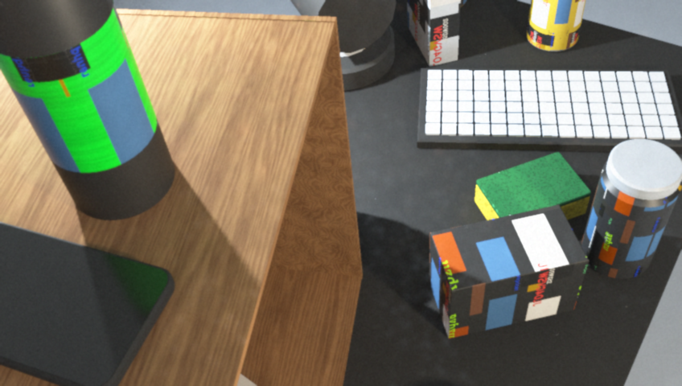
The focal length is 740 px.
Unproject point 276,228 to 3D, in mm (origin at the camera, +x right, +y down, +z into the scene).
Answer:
(-35, 19, 396)

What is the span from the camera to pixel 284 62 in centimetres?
48.6

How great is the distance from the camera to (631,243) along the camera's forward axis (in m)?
0.678

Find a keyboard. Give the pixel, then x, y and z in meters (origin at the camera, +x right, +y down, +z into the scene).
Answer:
(546, 108), at (0.241, -0.099, 0.866)

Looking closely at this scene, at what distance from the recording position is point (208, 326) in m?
0.360

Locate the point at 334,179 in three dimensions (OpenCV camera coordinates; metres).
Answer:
(-0.006, -0.012, 0.639)

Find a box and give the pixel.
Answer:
(506, 270)

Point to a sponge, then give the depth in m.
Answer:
[533,189], 0.766 m

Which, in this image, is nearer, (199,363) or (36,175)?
(199,363)

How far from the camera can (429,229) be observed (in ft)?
2.580

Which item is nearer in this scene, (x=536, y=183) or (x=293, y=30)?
(x=293, y=30)

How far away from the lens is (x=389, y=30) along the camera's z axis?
0.956 m

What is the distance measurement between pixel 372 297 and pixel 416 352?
74mm

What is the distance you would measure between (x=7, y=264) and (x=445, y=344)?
429 mm

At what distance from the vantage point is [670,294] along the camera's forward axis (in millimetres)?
1456

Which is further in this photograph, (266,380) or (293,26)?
(266,380)

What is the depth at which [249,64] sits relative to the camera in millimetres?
487

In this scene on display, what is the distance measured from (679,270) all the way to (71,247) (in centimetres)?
138.3

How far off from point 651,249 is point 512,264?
0.148m

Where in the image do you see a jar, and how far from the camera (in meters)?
(631, 207), 0.644 meters

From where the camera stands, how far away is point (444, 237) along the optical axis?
675 mm
